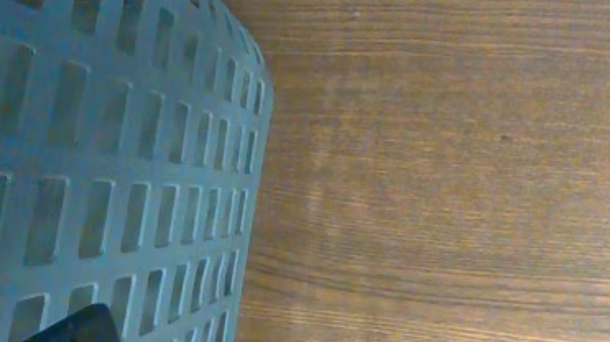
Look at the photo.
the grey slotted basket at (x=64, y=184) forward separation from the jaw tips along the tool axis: 7.4 centimeters.
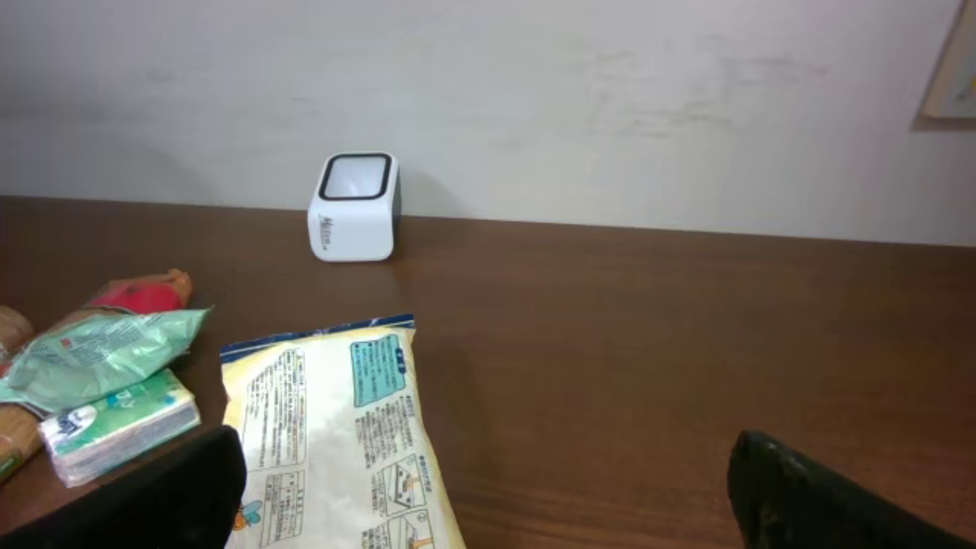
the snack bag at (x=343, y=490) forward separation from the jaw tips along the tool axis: 11.2 centimeters.
